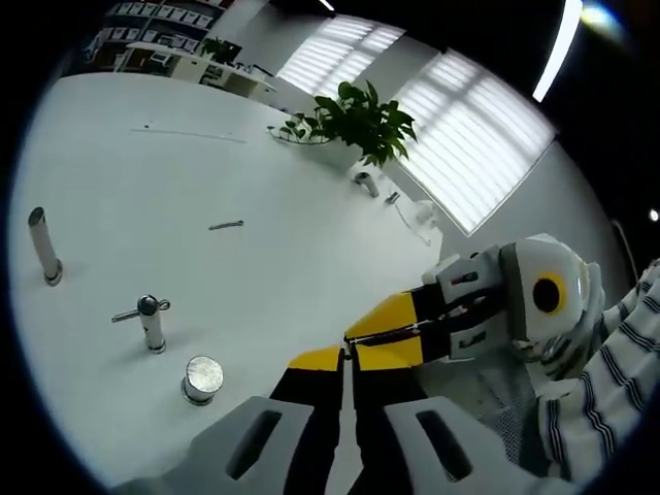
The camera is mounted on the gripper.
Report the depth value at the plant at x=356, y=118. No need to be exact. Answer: Close to 26in.
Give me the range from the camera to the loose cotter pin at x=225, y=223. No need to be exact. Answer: The loose cotter pin at x=225, y=223 sits about 10in away.
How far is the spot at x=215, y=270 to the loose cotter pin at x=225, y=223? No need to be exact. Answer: Straight line: 3in.
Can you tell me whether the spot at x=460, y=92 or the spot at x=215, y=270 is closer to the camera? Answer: That's the spot at x=215, y=270.
